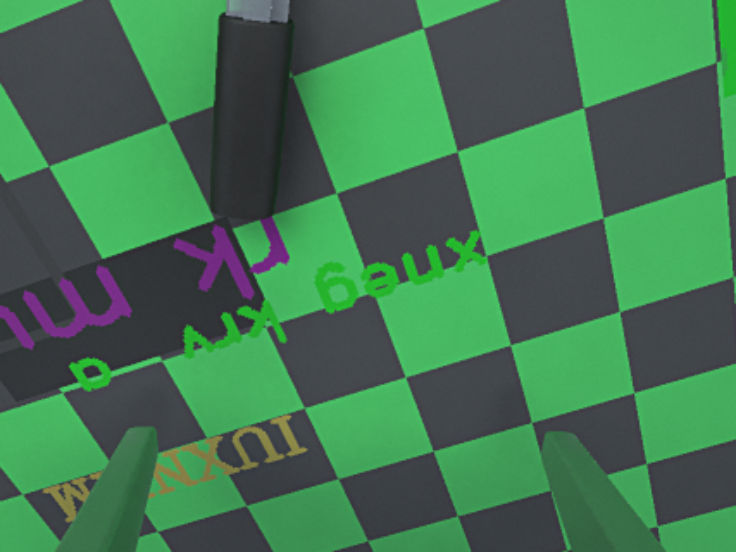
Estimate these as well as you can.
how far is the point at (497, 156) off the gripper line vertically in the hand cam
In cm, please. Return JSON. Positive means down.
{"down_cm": -5.9}
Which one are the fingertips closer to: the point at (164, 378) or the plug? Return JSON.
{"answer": "point at (164, 378)"}
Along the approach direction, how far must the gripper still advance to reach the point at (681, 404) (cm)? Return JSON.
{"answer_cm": 3.0}
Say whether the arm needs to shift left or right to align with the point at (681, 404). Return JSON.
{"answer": "right"}
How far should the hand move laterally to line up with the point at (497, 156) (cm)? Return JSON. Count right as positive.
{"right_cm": 3.3}
